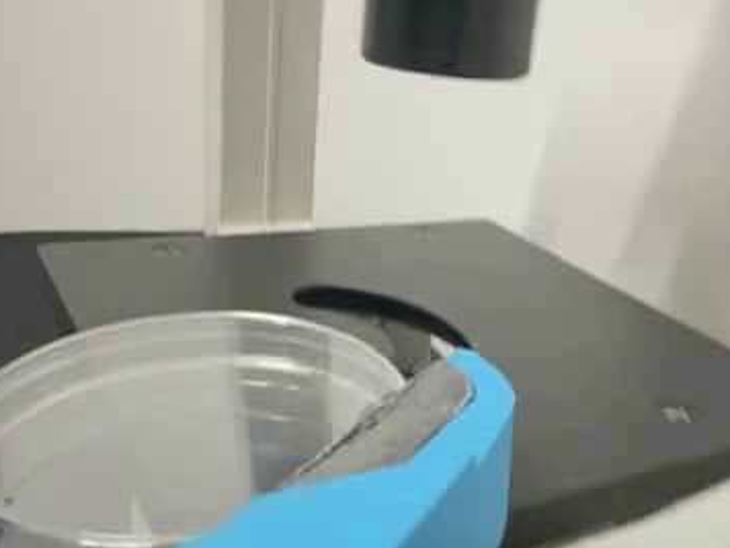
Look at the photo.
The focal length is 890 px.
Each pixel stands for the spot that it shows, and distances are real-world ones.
How far is point 226,44 located from point 288,124? Reply in plain English.
Answer: About 4.6 cm apart.
Say the depth of point 224,161. Reply in plain English.
Answer: Close to 41.3 cm.
Point 306,83 and point 228,177: distance? Reply in plain English.
Answer: They're about 5.6 cm apart.
Tell me the distance from the camera to point 228,177. Reply in plain English.
Answer: About 41.7 cm from the camera.
